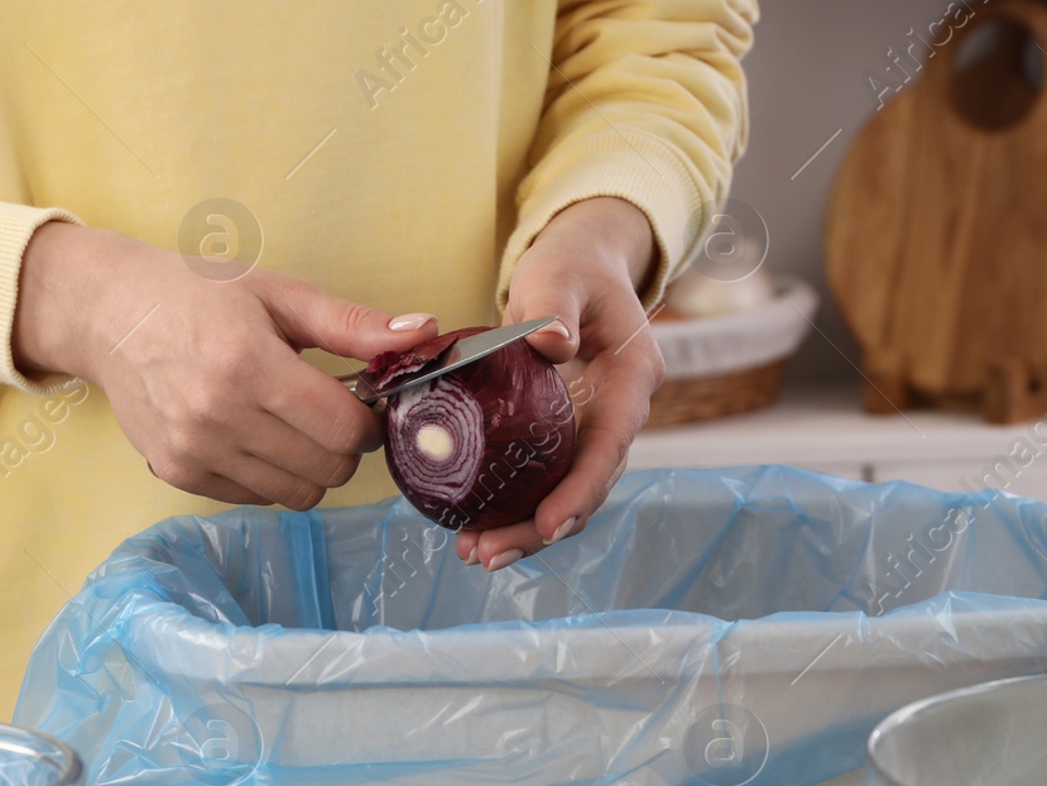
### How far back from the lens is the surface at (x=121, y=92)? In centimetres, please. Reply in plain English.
The surface at (x=121, y=92) sits 119.3 cm from the camera.

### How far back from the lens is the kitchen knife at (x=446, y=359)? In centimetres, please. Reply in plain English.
The kitchen knife at (x=446, y=359) sits 107.0 cm from the camera.

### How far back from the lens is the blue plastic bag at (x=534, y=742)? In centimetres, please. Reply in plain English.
The blue plastic bag at (x=534, y=742) sits 95.2 cm from the camera.

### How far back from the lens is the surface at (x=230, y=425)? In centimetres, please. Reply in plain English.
The surface at (x=230, y=425) sits 107.2 cm from the camera.

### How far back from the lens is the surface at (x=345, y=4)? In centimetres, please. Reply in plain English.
The surface at (x=345, y=4) sits 121.1 cm from the camera.

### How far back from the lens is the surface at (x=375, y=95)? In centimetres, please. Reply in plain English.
The surface at (x=375, y=95) sits 123.1 cm from the camera.

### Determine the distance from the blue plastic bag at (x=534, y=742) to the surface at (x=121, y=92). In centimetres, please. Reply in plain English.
Measured point to point, the blue plastic bag at (x=534, y=742) and the surface at (x=121, y=92) are 39.6 cm apart.

